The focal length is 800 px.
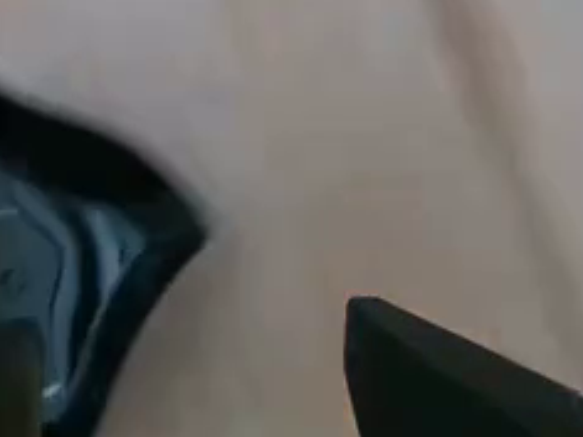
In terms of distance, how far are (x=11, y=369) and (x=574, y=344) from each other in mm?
138

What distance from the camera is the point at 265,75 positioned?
0.656 feet

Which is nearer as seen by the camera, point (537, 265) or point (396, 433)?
point (396, 433)

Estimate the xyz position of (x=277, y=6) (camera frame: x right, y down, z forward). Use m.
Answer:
(-0.004, -0.053, 0.202)

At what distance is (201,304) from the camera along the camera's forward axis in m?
0.194

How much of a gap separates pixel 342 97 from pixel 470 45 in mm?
31

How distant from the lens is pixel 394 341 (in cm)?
9.5

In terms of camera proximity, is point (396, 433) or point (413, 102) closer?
point (396, 433)

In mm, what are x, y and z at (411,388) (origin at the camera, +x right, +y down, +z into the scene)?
(12, 18, 91)

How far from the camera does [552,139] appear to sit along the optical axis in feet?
0.636

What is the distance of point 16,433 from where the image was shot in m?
0.084

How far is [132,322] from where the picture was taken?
181 mm

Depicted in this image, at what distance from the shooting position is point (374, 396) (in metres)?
0.101

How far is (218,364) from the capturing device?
0.192 metres

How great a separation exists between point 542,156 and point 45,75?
4.80 inches

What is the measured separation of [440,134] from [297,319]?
2.13 inches

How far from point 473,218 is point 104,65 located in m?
0.097

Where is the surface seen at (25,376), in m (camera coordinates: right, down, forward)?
(-0.030, 0.018, 0.087)

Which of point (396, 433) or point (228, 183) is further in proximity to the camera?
point (228, 183)

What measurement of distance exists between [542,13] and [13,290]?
0.138 meters

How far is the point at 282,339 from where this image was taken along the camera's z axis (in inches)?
7.56
